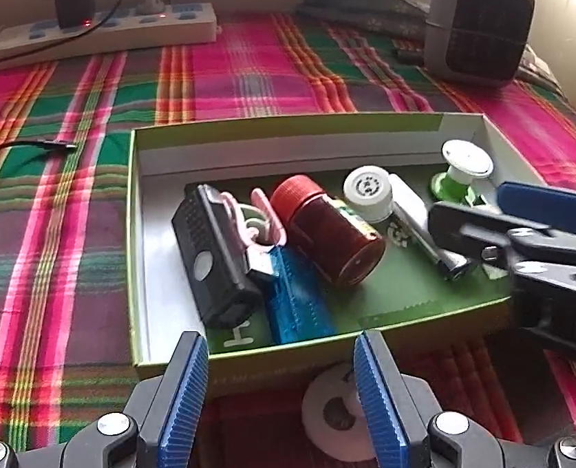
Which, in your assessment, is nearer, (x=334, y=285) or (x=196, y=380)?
(x=196, y=380)

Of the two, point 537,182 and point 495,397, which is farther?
point 537,182

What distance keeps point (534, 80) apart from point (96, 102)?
20.37 inches

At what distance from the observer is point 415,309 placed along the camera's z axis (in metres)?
0.200

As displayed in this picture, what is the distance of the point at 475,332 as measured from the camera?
182 millimetres

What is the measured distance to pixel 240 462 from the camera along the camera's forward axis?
0.474 feet

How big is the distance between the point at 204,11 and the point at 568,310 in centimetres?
45.1

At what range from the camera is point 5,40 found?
1.155 feet

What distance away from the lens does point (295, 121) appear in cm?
24.8

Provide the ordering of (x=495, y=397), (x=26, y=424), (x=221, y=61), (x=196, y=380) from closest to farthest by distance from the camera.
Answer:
1. (x=196, y=380)
2. (x=26, y=424)
3. (x=495, y=397)
4. (x=221, y=61)

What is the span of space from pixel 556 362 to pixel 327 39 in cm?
40.7

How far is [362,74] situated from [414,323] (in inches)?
12.02

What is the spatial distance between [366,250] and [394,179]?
0.082 m

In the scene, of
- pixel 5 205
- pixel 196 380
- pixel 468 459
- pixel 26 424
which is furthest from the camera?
pixel 5 205

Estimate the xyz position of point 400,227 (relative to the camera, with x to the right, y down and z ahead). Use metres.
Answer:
(0.065, -0.004, 0.240)

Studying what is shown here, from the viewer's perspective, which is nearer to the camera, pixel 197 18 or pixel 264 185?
pixel 264 185

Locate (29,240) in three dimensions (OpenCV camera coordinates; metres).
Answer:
(-0.145, 0.004, 0.206)

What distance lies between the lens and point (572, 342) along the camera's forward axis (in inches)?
3.33

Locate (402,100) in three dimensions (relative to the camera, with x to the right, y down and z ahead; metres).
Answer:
(0.103, -0.118, 0.355)

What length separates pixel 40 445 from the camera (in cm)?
13.4

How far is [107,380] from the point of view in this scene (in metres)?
0.159

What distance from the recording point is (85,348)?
0.549 ft

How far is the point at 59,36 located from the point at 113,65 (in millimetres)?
81
